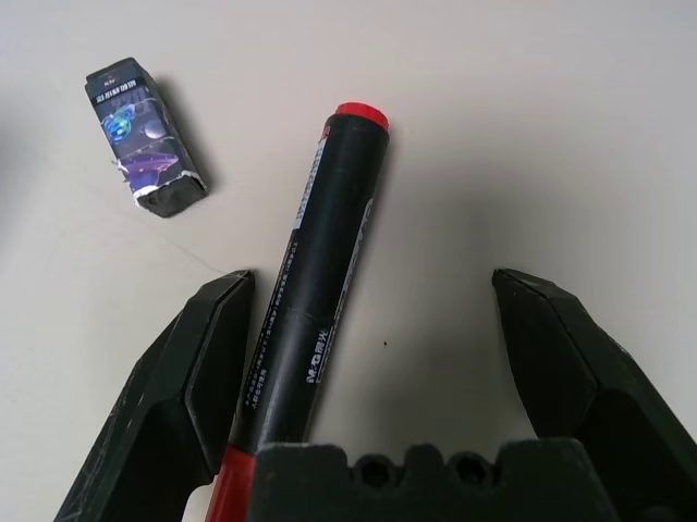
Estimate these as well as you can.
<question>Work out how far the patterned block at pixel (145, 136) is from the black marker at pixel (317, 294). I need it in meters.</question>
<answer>0.063</answer>
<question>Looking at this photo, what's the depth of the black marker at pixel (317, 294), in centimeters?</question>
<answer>10.5</answer>
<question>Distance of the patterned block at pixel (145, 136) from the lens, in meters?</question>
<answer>0.114</answer>
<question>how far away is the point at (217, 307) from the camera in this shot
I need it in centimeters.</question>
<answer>9.4</answer>
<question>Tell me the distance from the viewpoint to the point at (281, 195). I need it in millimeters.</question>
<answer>122</answer>
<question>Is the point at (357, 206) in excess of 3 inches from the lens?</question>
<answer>Yes</answer>
